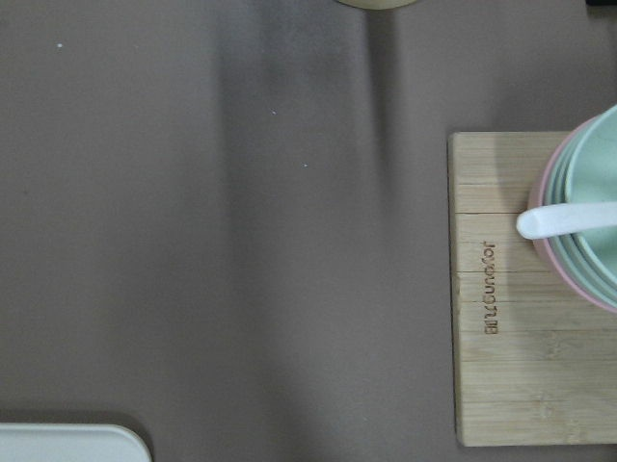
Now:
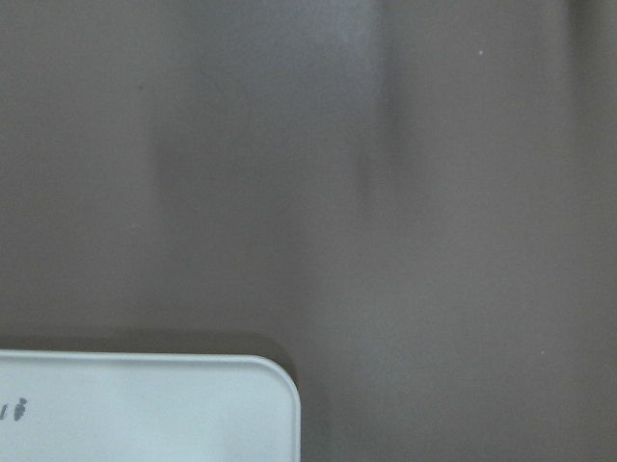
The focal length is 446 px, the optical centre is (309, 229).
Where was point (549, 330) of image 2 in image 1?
[367, 399]
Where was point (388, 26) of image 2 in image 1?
[230, 146]
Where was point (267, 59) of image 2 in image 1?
[131, 171]
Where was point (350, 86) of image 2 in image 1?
[199, 193]
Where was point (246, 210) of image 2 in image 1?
[109, 295]
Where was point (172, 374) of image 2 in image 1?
[39, 440]
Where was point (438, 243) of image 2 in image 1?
[271, 323]
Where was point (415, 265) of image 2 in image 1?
[253, 342]
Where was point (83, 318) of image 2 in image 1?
out of view
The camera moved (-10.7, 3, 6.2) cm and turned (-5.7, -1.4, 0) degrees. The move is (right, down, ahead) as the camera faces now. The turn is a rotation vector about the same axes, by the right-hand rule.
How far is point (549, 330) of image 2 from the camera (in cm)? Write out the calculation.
In image 1: (367, 399)
Lens distortion: small
With the camera's turn undone = (367, 399) rotated by (5.7, 1.4, 0) degrees = (376, 350)
Shift in x = 376 - 549 = -173 px
Pixels from centre = 376 - 309 = 67 px
Depth = (focal length * move right - pixels from centre * move ahead) / shift = (446 * (-10.7) - 67 * 6.2) / (-173) = (-4772.2 - 415.4) / (-173) = -5187.6 / (-173) = 30.0 cm
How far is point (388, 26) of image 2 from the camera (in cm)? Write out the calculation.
In image 1: (230, 146)
Lens distortion: small
With the camera's turn undone = (230, 146) rotated by (5.7, 1.4, 0) degrees = (239, 100)
Shift in x = 239 - 388 = -149 px
Pixels from centre = 239 - 309 = -70 px
Depth = (focal length * move right - pixels from centre * move ahead) / shift = (446 * (-10.7) - (-70) * 6.2) / (-149) = (-4772.2 - (-434)) / (-149) = -4338.2 / (-149) = 29.1 cm
